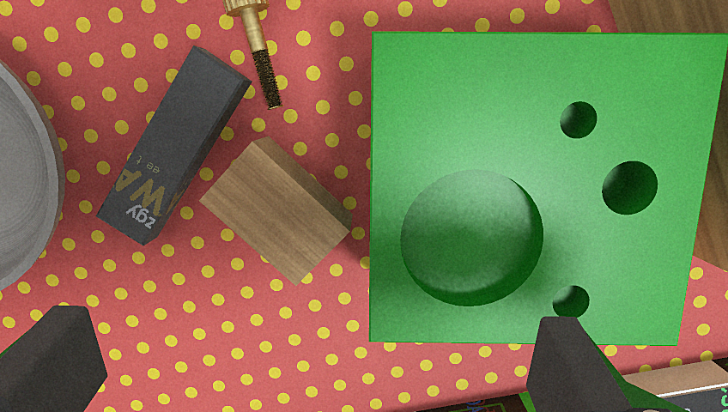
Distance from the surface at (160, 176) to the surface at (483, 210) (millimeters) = 108 mm
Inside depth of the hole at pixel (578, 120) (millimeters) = 10 mm
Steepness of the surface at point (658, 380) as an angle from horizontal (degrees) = 90 deg
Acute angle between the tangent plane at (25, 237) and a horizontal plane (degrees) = 42 deg
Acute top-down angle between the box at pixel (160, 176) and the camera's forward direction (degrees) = 31 deg
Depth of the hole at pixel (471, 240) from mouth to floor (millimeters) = 6 mm
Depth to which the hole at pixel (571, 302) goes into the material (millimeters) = 7 mm
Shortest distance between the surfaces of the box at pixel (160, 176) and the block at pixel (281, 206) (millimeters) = 10 mm
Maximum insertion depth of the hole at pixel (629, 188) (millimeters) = 15 mm
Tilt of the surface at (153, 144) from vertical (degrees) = 90 deg
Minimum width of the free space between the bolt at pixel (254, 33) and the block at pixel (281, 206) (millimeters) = 9 mm
